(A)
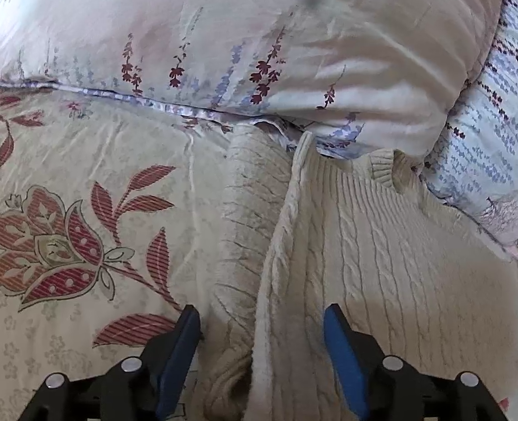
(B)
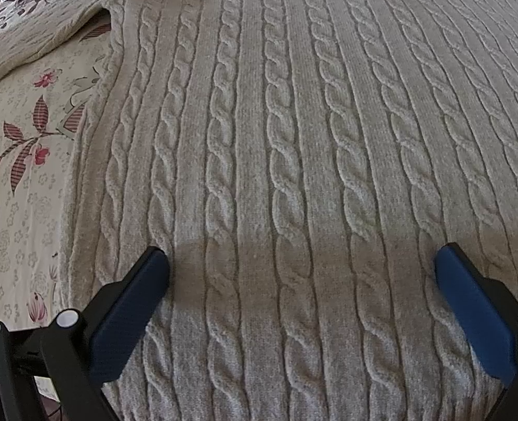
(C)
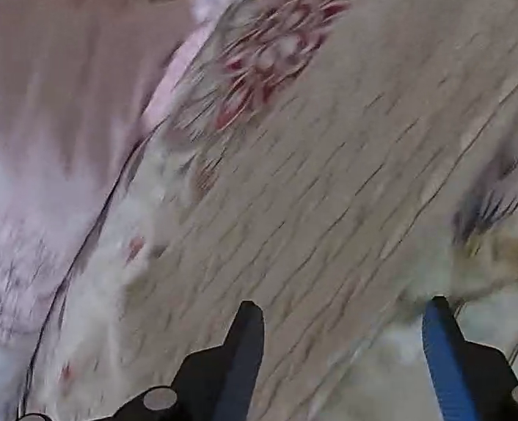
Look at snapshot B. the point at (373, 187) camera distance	116mm
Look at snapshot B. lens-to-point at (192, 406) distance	94mm
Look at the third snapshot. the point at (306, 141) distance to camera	189mm
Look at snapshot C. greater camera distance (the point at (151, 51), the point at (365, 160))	The point at (151, 51)
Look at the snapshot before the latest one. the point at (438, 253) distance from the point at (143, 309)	99mm
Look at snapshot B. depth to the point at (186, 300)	109mm
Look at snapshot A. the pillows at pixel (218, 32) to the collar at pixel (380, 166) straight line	176mm
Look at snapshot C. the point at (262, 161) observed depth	204mm
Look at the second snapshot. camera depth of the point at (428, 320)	95mm
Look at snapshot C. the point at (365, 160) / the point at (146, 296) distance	139mm
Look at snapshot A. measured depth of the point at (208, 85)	189mm
